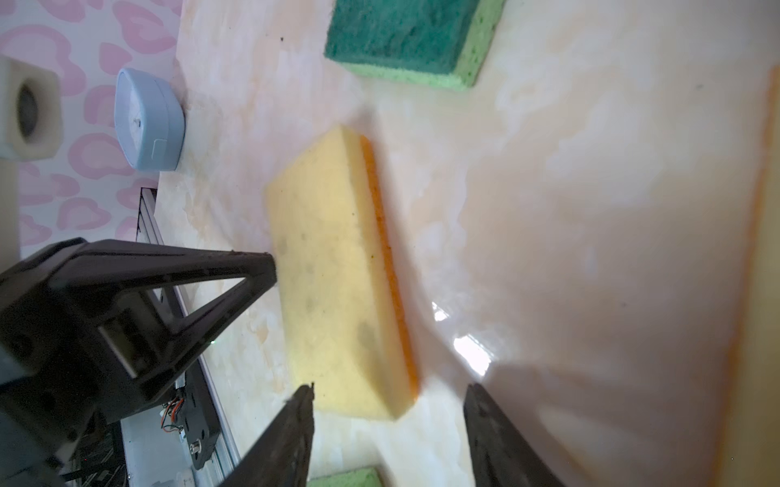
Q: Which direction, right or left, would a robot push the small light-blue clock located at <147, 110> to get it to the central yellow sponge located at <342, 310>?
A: right
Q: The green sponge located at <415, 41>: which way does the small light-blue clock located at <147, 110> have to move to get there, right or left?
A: right
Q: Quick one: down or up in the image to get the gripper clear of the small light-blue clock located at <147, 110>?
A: down
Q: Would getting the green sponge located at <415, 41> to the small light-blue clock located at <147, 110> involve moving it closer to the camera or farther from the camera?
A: farther
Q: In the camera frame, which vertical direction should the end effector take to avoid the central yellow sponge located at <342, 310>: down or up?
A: down
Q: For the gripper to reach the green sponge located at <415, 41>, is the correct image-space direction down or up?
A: up
